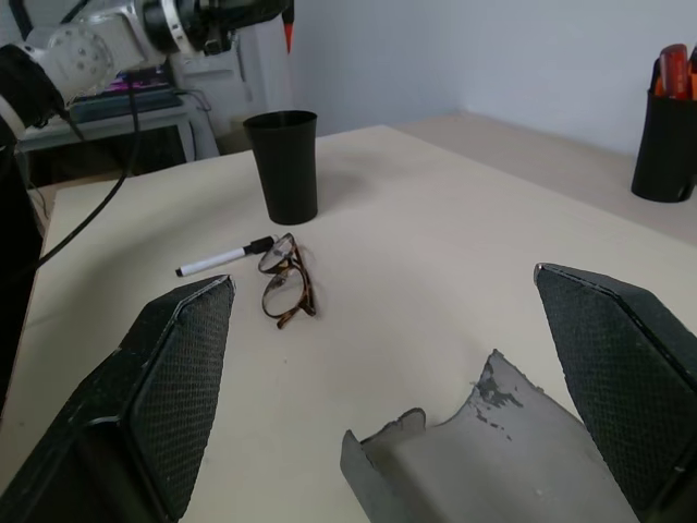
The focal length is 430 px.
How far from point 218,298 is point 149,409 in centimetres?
3.4

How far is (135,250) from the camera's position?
0.475m

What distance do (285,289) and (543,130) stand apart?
606 mm

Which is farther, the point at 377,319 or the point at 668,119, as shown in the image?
the point at 668,119

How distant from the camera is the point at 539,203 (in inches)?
20.33

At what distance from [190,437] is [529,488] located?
0.701 feet

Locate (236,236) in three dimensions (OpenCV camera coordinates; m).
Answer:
(-0.122, -0.031, 0.488)

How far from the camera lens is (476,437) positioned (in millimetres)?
250

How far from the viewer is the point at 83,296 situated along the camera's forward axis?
40.7 centimetres

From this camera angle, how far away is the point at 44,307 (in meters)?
0.396

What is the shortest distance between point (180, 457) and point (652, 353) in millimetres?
74

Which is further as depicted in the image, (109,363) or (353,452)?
(353,452)

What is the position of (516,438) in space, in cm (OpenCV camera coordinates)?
(9.8, 9.9, 24.5)

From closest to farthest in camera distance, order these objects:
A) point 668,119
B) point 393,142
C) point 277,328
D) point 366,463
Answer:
point 366,463 → point 277,328 → point 668,119 → point 393,142

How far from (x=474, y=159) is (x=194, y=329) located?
651 millimetres

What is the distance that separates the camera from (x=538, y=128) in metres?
0.766

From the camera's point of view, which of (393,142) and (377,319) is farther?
(393,142)

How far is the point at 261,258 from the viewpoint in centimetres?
43.8

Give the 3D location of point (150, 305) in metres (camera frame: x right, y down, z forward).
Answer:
(-0.035, 0.007, 0.077)

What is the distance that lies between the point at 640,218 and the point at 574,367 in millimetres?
480

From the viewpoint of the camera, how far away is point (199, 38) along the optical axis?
406 mm

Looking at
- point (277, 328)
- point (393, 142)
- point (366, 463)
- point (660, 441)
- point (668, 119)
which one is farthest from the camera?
point (393, 142)

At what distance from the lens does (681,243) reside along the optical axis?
16.49 inches
